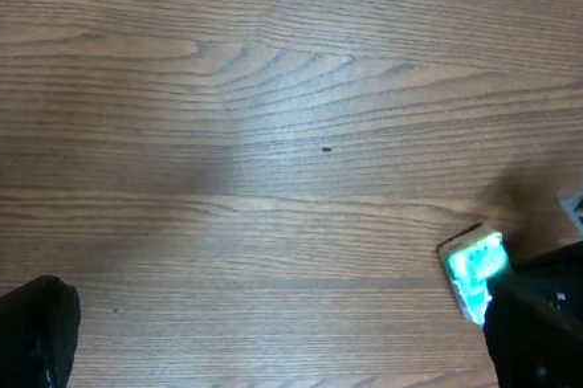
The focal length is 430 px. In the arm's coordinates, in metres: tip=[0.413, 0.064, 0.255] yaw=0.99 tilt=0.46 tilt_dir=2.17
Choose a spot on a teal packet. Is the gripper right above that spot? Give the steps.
Teal packet: at (475, 256)
Where the gripper would land: (217, 179)
Gap right in the picture ≈ 0.222 m
Gap up in the picture ≈ -0.066 m
Picture right, in the arm's axes = (cos(yaw), sin(yaw)) = (cos(0.99), sin(0.99)) = (0.549, 0.836)
Picture up, in the arm's axes = (-sin(yaw), cos(yaw)) = (-0.836, 0.549)
Move = gap right * picture right + gap up * picture up = 0.222 * (0.549, 0.836) + (-0.066) * (-0.836, 0.549) = (0.177, 0.149) m
New position = tip + move = (0.413, 0.064) + (0.177, 0.149) = (0.590, 0.213) m
Distance to move = sqrt(0.177^2 + 0.149^2) = 0.231 m
Lined up (within 0.02 m)? 0.231 >= 0.02, so no
